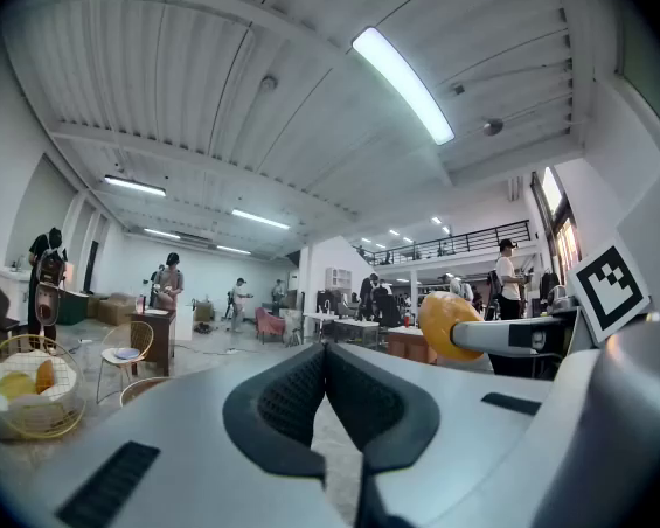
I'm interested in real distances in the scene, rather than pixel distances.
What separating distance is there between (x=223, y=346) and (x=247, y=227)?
9.373ft

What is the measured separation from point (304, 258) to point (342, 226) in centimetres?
170.9

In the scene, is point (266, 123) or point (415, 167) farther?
point (415, 167)

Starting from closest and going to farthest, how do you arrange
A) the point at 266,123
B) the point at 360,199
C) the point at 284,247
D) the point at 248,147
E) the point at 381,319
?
1. the point at 266,123
2. the point at 248,147
3. the point at 360,199
4. the point at 381,319
5. the point at 284,247

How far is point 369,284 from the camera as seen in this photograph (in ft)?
17.569

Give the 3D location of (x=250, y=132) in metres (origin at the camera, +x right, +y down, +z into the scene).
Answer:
(-0.848, -1.412, 1.528)

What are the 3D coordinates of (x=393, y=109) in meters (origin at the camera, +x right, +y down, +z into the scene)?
(0.608, -1.450, 1.289)

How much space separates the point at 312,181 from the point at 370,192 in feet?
3.274

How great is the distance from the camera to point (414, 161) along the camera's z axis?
2.022m

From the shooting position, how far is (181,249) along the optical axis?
4564 mm

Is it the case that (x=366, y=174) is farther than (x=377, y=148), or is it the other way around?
(x=366, y=174)

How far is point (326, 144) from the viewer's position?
1794 millimetres

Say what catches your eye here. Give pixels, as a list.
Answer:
- food (445,324)

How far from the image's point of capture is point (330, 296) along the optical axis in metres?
4.299

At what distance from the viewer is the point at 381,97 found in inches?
46.25

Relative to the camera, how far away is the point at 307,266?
4.895 meters

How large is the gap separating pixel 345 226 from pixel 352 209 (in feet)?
1.556

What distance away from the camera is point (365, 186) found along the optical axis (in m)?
2.638
